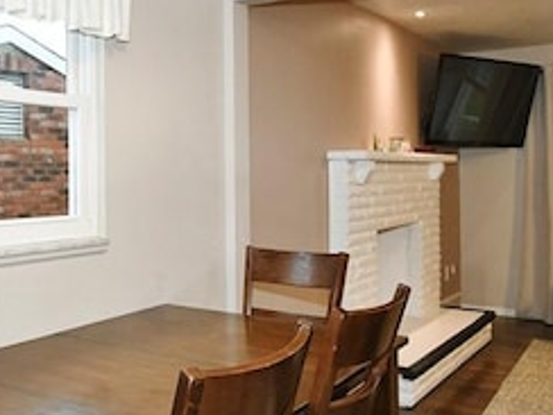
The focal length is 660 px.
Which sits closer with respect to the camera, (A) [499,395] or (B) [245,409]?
(B) [245,409]

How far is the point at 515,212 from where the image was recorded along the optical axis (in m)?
6.31

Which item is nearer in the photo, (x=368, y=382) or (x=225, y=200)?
(x=368, y=382)

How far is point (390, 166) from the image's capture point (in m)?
4.54

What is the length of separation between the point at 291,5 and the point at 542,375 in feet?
9.27

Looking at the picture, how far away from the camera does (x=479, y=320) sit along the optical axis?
16.8 ft

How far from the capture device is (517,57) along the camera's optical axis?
618 cm

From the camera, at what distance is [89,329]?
232 cm

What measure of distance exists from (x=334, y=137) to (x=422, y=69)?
219cm

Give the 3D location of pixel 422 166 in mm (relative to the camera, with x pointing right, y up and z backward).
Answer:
(1063, 316, -5064)

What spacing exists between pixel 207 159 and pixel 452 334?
7.90ft

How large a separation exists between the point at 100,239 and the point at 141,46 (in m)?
0.82

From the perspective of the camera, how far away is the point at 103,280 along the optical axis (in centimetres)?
249

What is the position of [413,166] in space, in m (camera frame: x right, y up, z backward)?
(0.97, 0.31, -4.90)

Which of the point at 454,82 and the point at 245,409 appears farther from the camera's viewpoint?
the point at 454,82

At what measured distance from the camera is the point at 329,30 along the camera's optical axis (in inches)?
165

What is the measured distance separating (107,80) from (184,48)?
0.52 meters

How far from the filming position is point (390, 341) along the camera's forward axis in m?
1.78

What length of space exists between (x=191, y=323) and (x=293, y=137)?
1632 mm

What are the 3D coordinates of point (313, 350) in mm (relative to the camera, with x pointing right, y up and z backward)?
(103, -429, -2064)

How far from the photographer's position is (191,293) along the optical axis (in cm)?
299

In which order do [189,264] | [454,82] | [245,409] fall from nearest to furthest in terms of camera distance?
[245,409], [189,264], [454,82]

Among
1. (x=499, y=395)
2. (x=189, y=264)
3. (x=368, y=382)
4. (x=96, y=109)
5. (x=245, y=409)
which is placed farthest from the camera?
(x=499, y=395)
